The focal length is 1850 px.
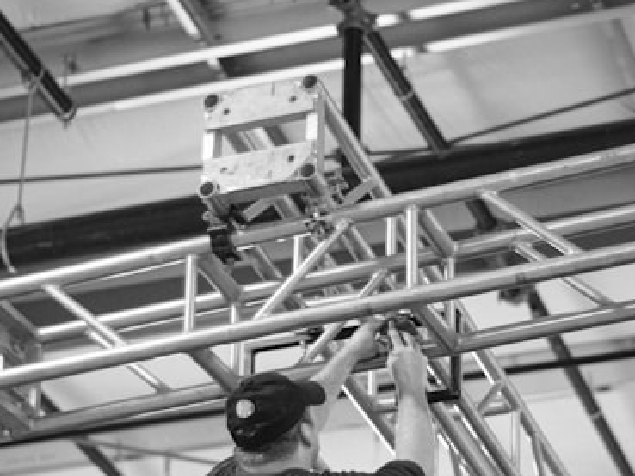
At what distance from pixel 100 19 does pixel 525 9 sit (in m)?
2.51

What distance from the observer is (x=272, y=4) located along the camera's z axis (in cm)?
1089

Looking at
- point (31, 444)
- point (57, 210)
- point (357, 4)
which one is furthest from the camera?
point (31, 444)

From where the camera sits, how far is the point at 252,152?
8.21m

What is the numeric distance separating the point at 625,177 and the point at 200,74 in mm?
2582

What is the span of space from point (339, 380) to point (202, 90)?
15.8 feet

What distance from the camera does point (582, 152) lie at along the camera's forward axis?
9.71 m

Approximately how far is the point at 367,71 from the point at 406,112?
0.40 m

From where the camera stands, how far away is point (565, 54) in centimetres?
1085

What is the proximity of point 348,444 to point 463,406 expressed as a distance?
5.21m

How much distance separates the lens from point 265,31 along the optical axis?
1084 cm

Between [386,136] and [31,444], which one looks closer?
[386,136]

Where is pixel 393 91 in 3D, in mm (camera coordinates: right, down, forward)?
(448, -858, 10985)

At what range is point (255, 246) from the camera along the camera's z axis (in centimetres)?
851

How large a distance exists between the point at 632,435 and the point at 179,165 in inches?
177

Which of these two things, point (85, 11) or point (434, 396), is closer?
point (434, 396)

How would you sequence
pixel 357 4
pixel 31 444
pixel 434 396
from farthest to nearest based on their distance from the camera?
1. pixel 31 444
2. pixel 357 4
3. pixel 434 396

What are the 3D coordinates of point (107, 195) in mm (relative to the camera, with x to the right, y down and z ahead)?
(-1339, -270, 12041)

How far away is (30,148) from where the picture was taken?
11.7 meters

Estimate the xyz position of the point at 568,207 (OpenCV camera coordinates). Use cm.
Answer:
(148, -19, 1091)

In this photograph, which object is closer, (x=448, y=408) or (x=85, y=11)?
(x=448, y=408)

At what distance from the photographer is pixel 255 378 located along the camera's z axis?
5.96 m

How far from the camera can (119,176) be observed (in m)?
11.8
